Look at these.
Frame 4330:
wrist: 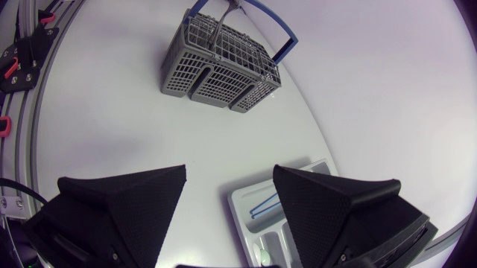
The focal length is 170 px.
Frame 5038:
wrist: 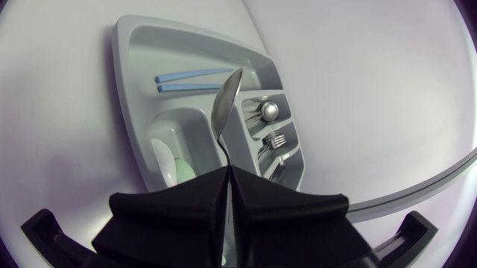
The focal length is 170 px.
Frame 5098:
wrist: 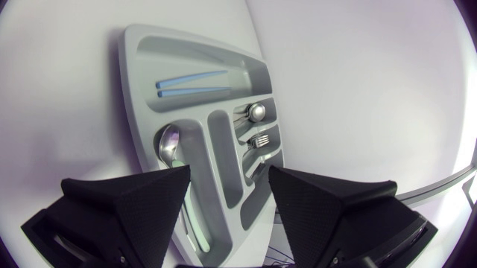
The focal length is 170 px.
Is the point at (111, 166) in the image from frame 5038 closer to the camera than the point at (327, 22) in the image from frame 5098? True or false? true
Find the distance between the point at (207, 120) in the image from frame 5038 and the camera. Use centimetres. about 14.9 cm
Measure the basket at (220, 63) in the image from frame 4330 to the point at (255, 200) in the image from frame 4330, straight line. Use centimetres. about 26.3 cm
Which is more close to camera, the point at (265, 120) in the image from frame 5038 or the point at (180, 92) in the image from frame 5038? the point at (180, 92) in the image from frame 5038
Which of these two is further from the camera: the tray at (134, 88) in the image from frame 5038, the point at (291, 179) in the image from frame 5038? the point at (291, 179) in the image from frame 5038
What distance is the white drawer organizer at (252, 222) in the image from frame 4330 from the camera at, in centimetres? about 27.8 cm
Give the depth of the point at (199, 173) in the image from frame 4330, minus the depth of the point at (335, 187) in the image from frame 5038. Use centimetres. -36.2 cm
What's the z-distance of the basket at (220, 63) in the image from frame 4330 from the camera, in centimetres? about 26.9 cm
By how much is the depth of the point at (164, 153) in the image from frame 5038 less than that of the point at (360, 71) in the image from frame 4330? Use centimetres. 39.1 cm
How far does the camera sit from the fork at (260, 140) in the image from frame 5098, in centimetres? about 40.2 cm
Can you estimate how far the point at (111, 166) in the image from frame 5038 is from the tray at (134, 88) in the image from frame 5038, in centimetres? about 6.1 cm
